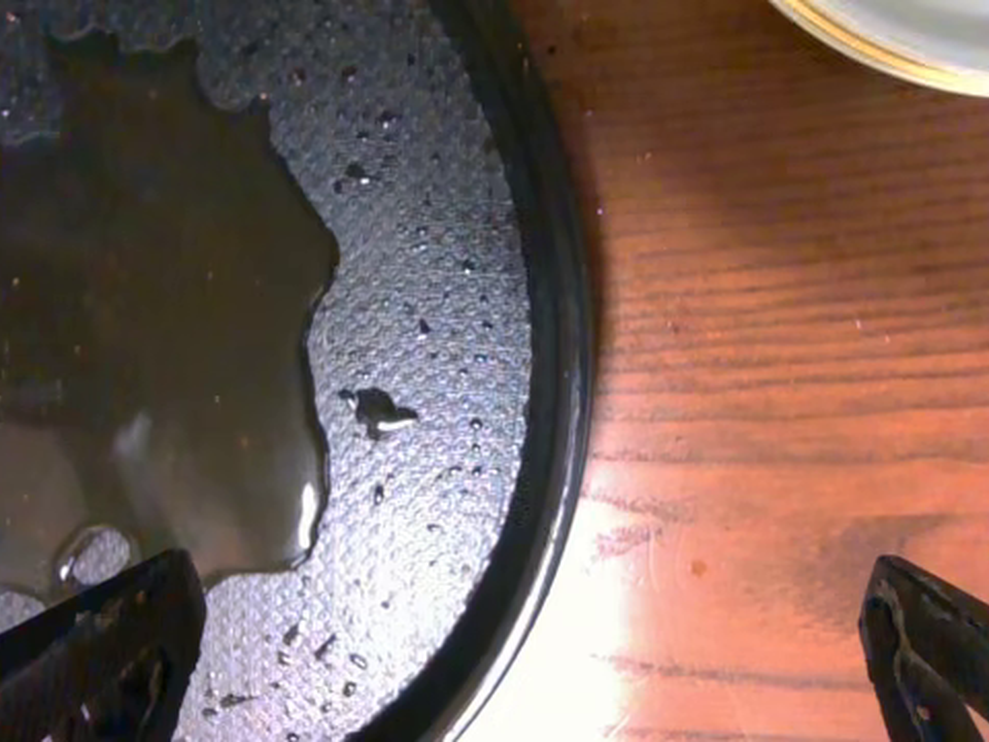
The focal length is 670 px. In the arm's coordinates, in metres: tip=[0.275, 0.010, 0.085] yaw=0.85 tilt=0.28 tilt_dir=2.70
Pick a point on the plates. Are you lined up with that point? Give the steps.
Plates: at (983, 44)
Spot straight below the gripper: (550, 448)
Offset right in the picture: about 0.090 m
Offset up in the picture: about 0.095 m
Picture right, in the arm's axes = (cos(yaw), sin(yaw)) = (cos(0.85), sin(0.85)) = (0.660, 0.751)
Picture up, in the arm's axes = (-sin(yaw), cos(yaw)) = (-0.751, 0.660)
Move = offset right * picture right + offset up * picture up = 0.090 * (0.660, 0.751) + 0.095 * (-0.751, 0.660) = (-0.012, 0.130) m
Target = tip + move = (0.275, 0.010) + (-0.012, 0.130) = (0.263, 0.140) m
Distance to move = sqrt((-0.012)^2 + 0.130^2) = 0.131 m
Lined up (within 0.02 m)? 0.131 >= 0.02, so no
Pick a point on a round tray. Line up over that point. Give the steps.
Round tray: at (437, 291)
Spot straight below the gripper: (550, 448)
Offset right in the picture: about -0.032 m
Offset up in the picture: about 0.041 m
Picture right, in the arm's axes = (cos(yaw), sin(yaw)) = (cos(0.85), sin(0.85)) = (0.660, 0.751)
Picture up, in the arm's axes = (-sin(yaw), cos(yaw)) = (-0.751, 0.660)
Move = offset right * picture right + offset up * picture up = -0.032 * (0.660, 0.751) + 0.041 * (-0.751, 0.660) = (-0.052, 0.003) m
Target = tip + move = (0.275, 0.010) + (-0.052, 0.003) = (0.223, 0.013) m
Distance to move = sqrt((-0.052)^2 + 0.003^2) = 0.052 m
Lined up to begin with (within 0.02 m)? 0.052 >= 0.02, so no
